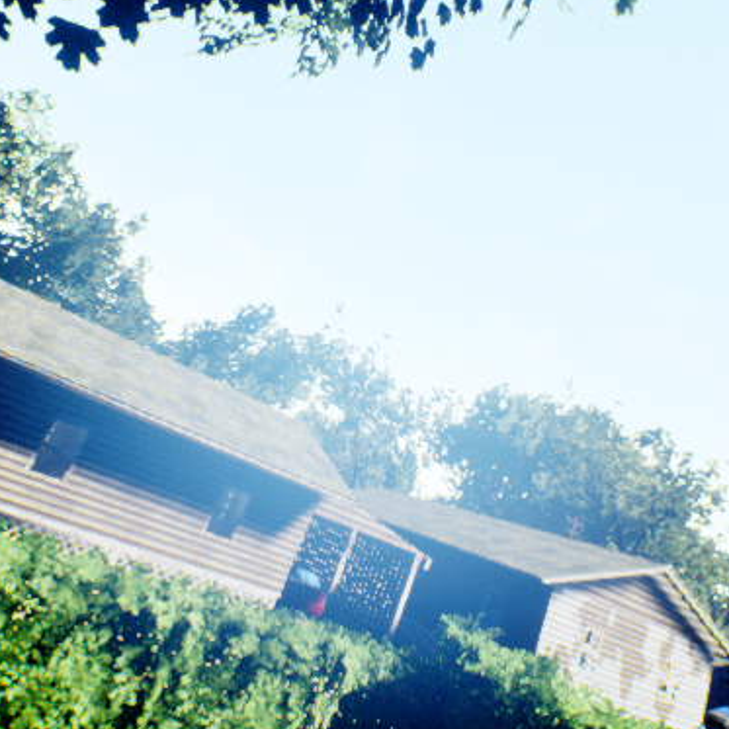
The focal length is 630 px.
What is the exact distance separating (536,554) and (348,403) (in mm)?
42704

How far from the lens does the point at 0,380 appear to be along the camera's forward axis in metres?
16.6

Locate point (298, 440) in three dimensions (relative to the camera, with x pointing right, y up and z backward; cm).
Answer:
(-230, -267, -2277)

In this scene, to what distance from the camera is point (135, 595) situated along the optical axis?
8.87 metres

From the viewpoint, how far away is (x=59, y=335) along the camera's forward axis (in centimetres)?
1901

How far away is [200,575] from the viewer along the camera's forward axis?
62.3 ft

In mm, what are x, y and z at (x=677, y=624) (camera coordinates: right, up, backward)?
(12723, -10465, -25241)

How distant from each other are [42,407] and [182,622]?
10729 mm

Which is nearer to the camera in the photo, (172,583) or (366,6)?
(366,6)

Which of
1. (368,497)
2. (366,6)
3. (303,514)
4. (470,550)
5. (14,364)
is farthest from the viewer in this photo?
(368,497)

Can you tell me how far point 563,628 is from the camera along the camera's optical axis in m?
22.2

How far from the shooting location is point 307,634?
9.97 m

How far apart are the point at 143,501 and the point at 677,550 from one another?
239 ft

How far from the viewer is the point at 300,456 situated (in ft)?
69.0

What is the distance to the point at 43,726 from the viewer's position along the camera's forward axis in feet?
24.6

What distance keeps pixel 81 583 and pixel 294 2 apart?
857 centimetres

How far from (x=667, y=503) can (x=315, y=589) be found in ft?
218

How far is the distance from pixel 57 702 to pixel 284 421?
55.1 feet

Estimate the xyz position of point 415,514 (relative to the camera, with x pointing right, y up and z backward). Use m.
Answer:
(2.70, -7.60, -32.30)

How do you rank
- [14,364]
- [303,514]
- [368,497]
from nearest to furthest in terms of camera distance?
[14,364]
[303,514]
[368,497]

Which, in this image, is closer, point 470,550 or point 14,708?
point 14,708

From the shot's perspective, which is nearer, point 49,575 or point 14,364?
point 49,575

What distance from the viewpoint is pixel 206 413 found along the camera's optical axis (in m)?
19.7
